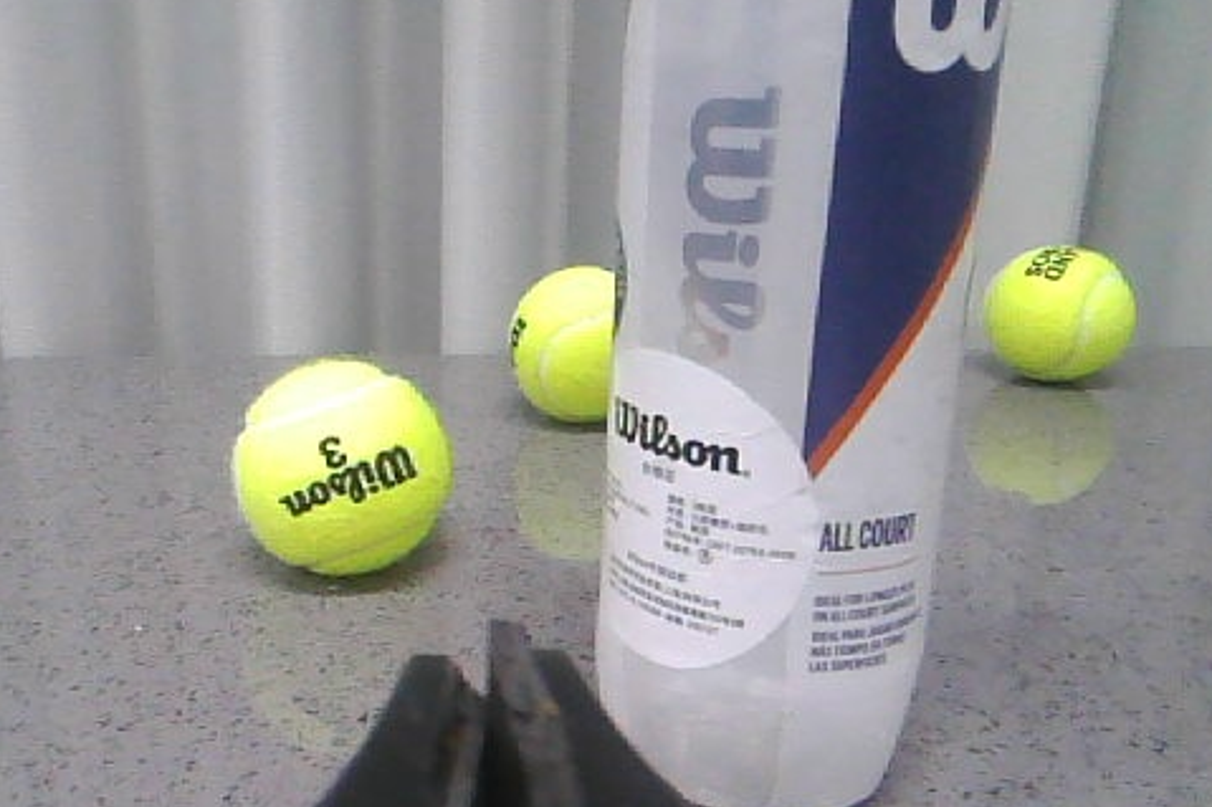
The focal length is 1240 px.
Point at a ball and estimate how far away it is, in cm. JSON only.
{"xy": [340, 459], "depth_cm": 36.4}
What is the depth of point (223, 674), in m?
0.336
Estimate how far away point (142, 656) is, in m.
0.346
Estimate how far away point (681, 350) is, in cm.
24.7
